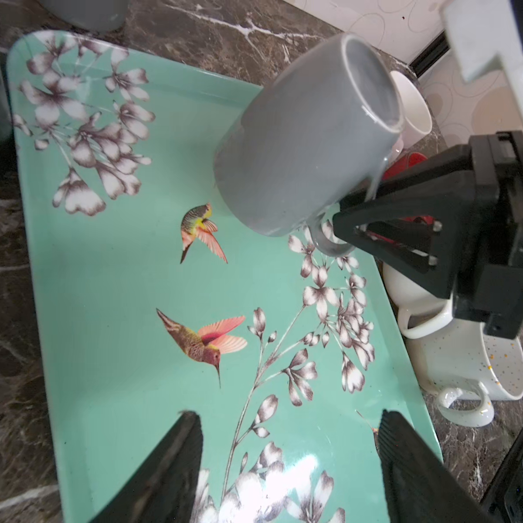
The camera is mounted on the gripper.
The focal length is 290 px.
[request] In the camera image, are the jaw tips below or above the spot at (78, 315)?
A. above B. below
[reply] B
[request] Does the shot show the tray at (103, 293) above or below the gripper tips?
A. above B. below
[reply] A
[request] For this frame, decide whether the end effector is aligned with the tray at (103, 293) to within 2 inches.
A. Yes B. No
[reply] B
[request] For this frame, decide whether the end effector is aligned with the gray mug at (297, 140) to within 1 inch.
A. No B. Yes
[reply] A
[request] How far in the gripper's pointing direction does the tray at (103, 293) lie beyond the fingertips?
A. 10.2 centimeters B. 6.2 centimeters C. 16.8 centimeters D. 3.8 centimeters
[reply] A
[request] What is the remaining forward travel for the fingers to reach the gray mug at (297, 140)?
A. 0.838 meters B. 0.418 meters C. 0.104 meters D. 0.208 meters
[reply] C
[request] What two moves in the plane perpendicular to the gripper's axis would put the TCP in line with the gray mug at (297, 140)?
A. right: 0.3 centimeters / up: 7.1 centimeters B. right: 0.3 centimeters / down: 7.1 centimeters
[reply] A
